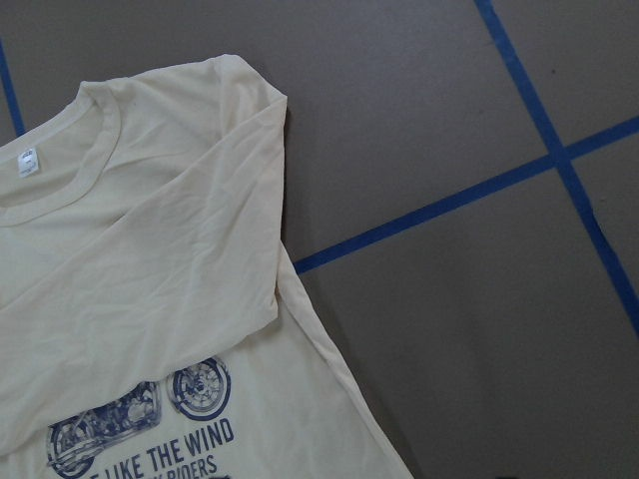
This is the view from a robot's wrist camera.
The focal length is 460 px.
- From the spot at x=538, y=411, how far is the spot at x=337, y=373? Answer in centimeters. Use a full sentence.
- Going straight from the spot at x=538, y=411 to the spot at x=337, y=373 covers 13.4 cm.
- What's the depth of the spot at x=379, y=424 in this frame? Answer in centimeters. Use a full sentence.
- The camera is separated from the spot at x=379, y=424 by 32.3 cm.
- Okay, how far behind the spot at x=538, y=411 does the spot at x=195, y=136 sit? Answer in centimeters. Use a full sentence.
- With the spot at x=538, y=411 set to zero depth, the spot at x=195, y=136 sits at 7.6 cm.
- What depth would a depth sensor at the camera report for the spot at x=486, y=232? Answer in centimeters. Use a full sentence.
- The camera's distance to the spot at x=486, y=232 comes out to 32.1 cm.
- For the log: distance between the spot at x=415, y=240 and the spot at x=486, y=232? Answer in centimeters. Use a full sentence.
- The real-world distance between the spot at x=415, y=240 and the spot at x=486, y=232 is approximately 4.9 cm.
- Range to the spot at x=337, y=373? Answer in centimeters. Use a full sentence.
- Looking through the camera, the spot at x=337, y=373 is about 32.7 cm away.
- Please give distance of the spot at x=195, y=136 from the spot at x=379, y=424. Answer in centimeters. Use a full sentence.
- Taking depth into account, the spot at x=195, y=136 and the spot at x=379, y=424 are 26.4 cm apart.
